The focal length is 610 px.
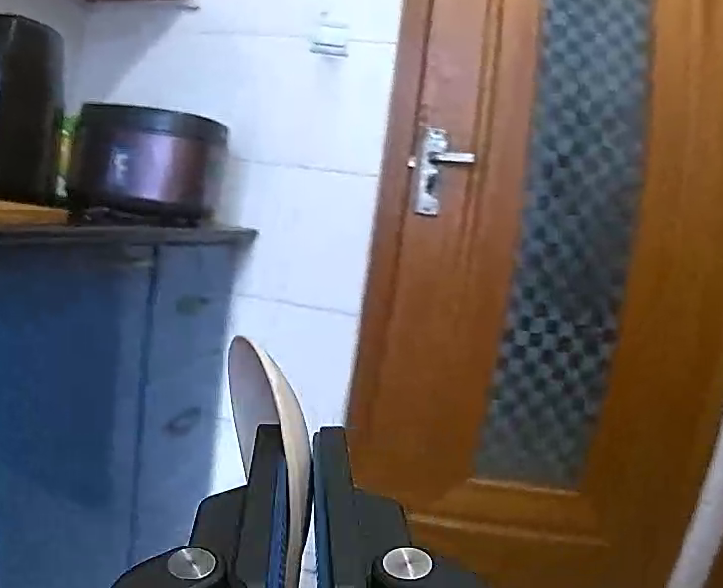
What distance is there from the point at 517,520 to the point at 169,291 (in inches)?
35.33

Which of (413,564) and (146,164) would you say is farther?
(146,164)

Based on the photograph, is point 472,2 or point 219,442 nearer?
point 472,2

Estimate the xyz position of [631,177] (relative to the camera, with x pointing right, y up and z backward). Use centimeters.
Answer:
(58.0, 24.4, -119.7)

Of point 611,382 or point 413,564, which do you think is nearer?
point 413,564

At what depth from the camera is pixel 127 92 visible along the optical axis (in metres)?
1.34

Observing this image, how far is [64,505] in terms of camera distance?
0.76 metres

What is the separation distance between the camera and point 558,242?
1.23m

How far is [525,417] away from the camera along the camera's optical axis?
1273mm

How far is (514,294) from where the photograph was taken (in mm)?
1250

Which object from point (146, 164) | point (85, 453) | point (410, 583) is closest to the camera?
point (410, 583)

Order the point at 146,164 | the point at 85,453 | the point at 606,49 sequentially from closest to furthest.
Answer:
the point at 85,453, the point at 146,164, the point at 606,49

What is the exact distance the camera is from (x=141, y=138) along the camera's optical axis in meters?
1.02

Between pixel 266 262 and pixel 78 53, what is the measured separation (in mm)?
725

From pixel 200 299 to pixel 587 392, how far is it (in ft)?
2.73

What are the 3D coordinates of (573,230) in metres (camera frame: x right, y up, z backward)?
(0.446, 0.130, -1.224)

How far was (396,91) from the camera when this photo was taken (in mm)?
1234

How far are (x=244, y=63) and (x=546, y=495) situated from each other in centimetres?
118.1

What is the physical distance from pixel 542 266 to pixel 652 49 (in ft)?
1.80

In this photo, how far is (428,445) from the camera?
1291mm

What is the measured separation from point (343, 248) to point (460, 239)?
25.1 centimetres

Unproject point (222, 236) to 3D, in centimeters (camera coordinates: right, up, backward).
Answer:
(-26.8, 11.1, -116.1)

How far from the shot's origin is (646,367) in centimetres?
122.2
